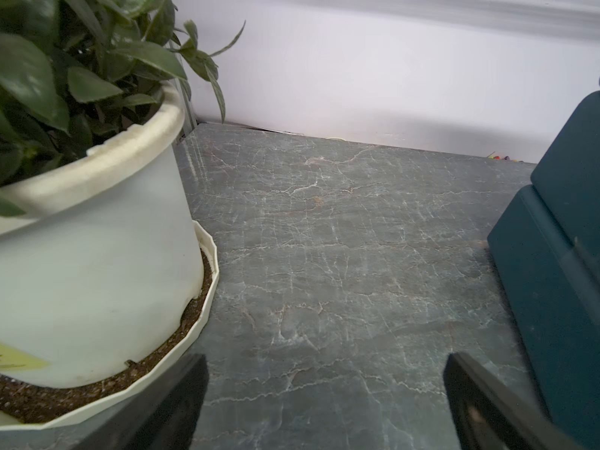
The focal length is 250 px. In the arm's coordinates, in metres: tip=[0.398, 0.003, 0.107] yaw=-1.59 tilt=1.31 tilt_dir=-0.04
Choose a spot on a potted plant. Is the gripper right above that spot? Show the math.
Potted plant: at (74, 254)
Spot straight below the gripper: (309, 430)
Gap right in the image ≈ -0.109 m
Gap up in the image ≈ 0.036 m
Image right, in the arm's axes = (cos(yaw), sin(yaw)) = (cos(-1.59), sin(-1.59)) = (-0.019, -1.000)
Image up, in the arm's axes = (-sin(yaw), cos(yaw)) = (1.000, -0.019)
Move = gap right × image right + gap up × image up = -0.109 × (-0.019, -1.000) + 0.036 × (1.000, -0.019) = (0.038, 0.108) m
Goal = tip + move = (0.398, 0.003) + (0.038, 0.108) = (0.436, 0.111) m
Distance to move = √(0.038² + 0.108²) = 0.114 m
Lined up (within 0.02 m)? 0.114 ≥ 0.02, so no
